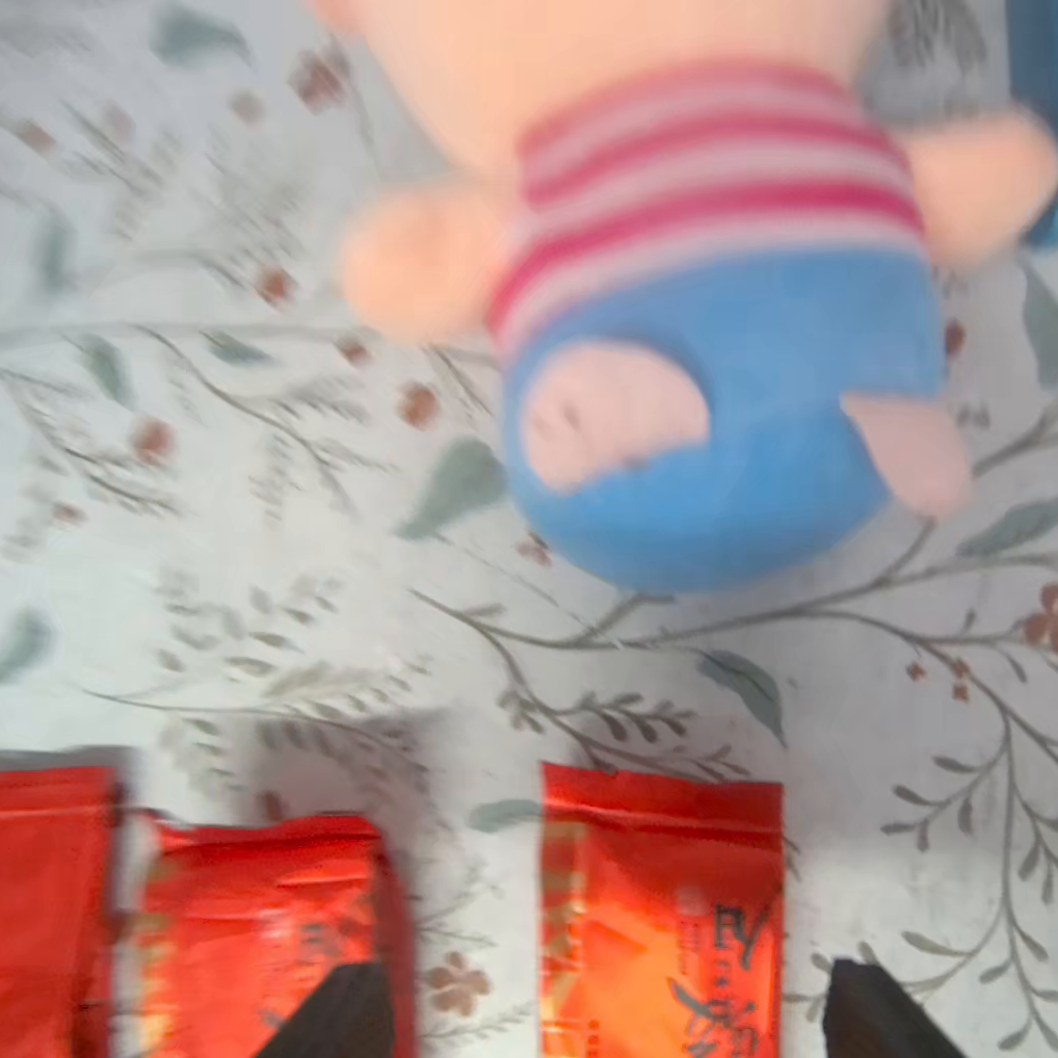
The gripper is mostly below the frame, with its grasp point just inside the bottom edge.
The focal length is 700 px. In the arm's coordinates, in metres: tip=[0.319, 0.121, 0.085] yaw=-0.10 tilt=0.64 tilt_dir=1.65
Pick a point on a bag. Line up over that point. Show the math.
Bag: at (659, 994)
Spot straight below the gripper: (645, 908)
Gap right in the picture ~ 0.004 m
Gap up in the picture ~ -0.016 m
Picture right, in the arm's axes = (cos(yaw), sin(yaw)) = (cos(-0.10), sin(-0.10)) = (0.995, -0.100)
Picture up, in the arm's axes = (-sin(yaw), cos(yaw)) = (0.100, 0.995)
Move = gap right * picture right + gap up * picture up = 0.004 * (0.995, -0.100) + (-0.016) * (0.100, 0.995) = (0.002, -0.016) m
Target = tip + move = (0.319, 0.121) + (0.002, -0.016) = (0.321, 0.105) m
Length of the move = sqrt(0.002**2 + (-0.016)**2) = 0.016 m
Lined up to begin with (within 0.02 m)? 0.016 < 0.02, so yes
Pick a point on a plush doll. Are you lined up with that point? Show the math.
Plush doll: at (687, 231)
Spot straight below the gripper: (645, 908)
Gap right in the picture ~ 0.012 m
Gap up in the picture ~ 0.108 m
Picture right, in the arm's axes = (cos(yaw), sin(yaw)) = (cos(-0.10), sin(-0.10)) = (0.995, -0.100)
Picture up, in the arm's axes = (-sin(yaw), cos(yaw)) = (0.100, 0.995)
Move = gap right * picture right + gap up * picture up = 0.012 * (0.995, -0.100) + 0.108 * (0.100, 0.995) = (0.023, 0.106) m
Target = tip + move = (0.319, 0.121) + (0.023, 0.106) = (0.342, 0.227) m
Length of the move = sqrt(0.023**2 + 0.106**2) = 0.108 m
Lined up (within 0.02 m)? 0.108 >= 0.02, so no
